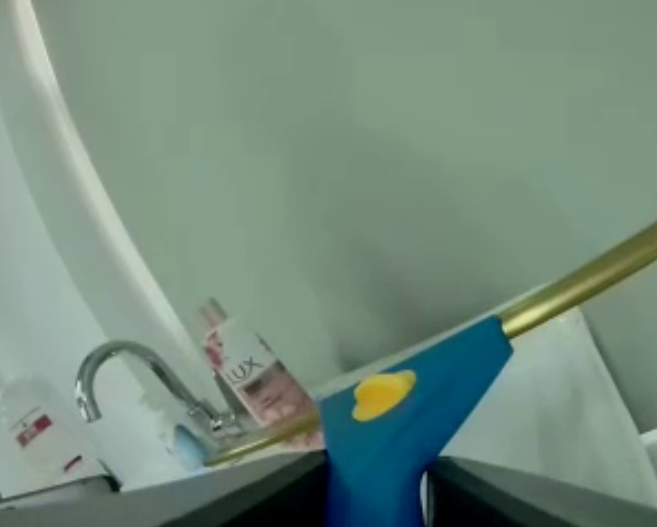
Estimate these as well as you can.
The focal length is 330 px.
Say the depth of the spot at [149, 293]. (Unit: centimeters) 79.9
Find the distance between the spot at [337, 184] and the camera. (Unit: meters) 0.484
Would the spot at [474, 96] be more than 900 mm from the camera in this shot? no
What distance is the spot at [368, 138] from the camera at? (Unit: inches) 17.3
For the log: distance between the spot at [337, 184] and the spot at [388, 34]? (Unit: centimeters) 21.4
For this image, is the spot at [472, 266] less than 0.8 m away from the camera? yes
